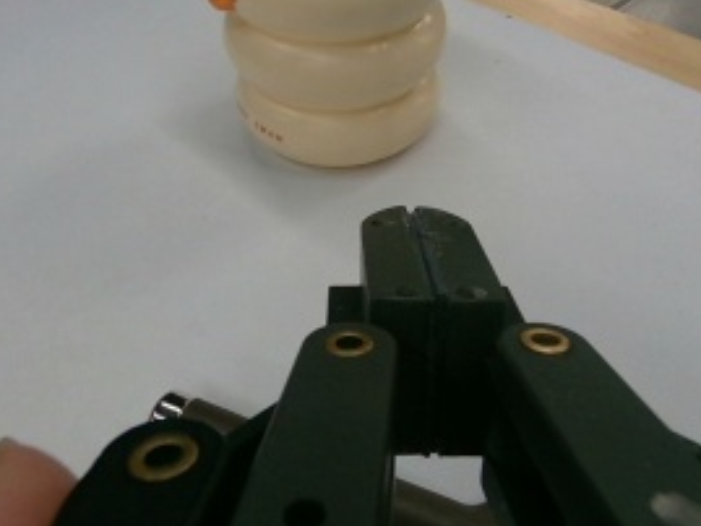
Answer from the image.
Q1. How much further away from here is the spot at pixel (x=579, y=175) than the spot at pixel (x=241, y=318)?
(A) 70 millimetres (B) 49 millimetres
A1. (B) 49 millimetres

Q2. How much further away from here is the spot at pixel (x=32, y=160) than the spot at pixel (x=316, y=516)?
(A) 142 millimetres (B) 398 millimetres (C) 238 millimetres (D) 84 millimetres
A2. (C) 238 millimetres

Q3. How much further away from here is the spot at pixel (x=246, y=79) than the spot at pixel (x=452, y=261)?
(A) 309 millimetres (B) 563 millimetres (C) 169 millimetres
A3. (C) 169 millimetres

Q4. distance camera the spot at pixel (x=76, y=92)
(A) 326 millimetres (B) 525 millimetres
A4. (A) 326 millimetres

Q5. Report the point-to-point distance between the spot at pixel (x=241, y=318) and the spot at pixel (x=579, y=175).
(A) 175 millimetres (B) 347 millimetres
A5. (A) 175 millimetres

